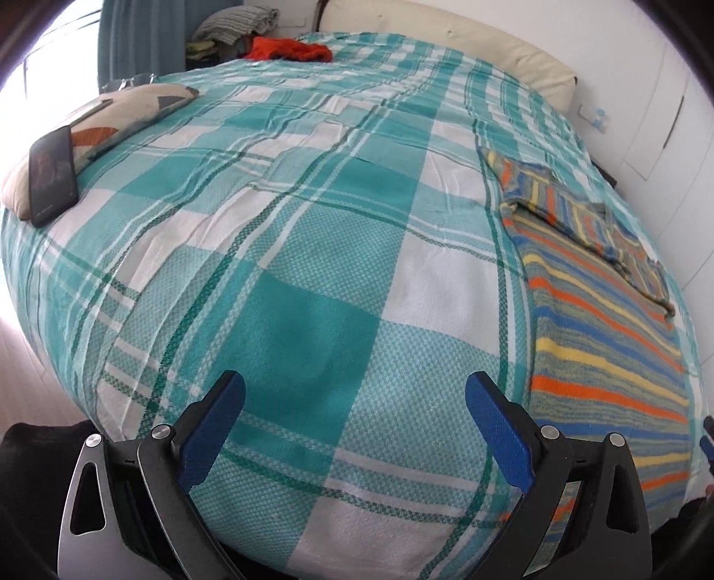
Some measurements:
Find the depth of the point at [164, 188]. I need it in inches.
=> 7.4 inches
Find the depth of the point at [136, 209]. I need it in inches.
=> 6.5 inches
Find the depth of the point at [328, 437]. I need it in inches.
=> 4.4 inches
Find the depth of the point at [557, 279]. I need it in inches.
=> 7.4 inches
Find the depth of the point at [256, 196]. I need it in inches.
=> 7.6 inches
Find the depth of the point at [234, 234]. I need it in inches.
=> 6.5 inches
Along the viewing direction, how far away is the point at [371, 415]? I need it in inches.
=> 4.7 inches
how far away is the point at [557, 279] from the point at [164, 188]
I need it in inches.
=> 13.7 inches
